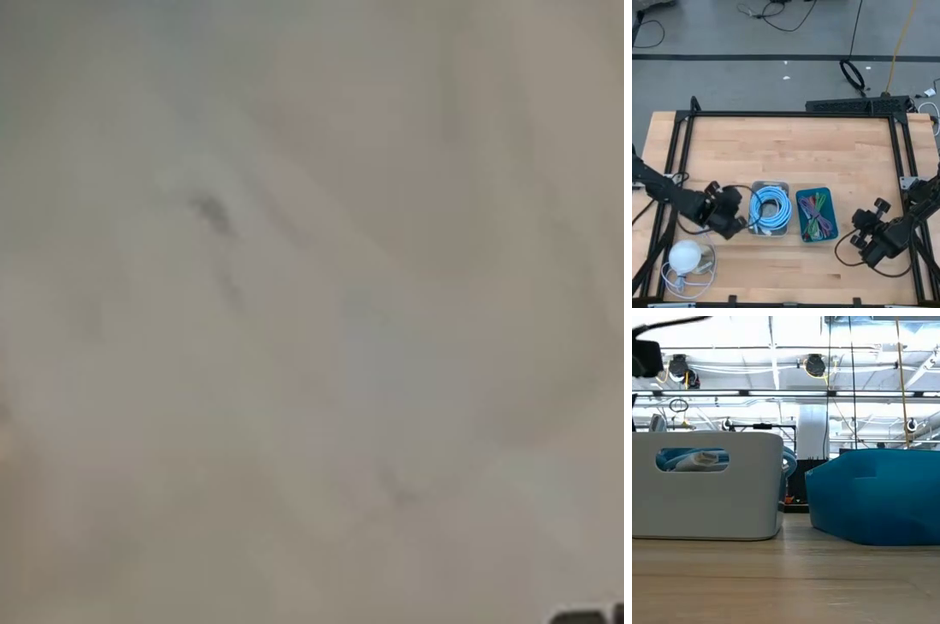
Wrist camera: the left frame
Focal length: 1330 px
Estimate the distance between the camera and the surface at x=499, y=605. Give it in m.
0.133m
Which is closest to the camera between the surface at x=589, y=14 and the surface at x=491, y=503?
the surface at x=491, y=503
I'd like to know the distance between the surface at x=491, y=503 and the surface at x=222, y=287. Give it in m.
0.036m
In this photo, does the surface at x=95, y=250 lie less than 0.2m from the point the shot was taken from? Return a boolean.
true
Estimate the camera's range to the surface at x=258, y=246. Give it in m.
0.141m
please estimate depth for the surface at x=222, y=287
Give it in m.
0.138m
quick q: the surface at x=250, y=406 under 0.3m from the cam? Return a boolean.
true
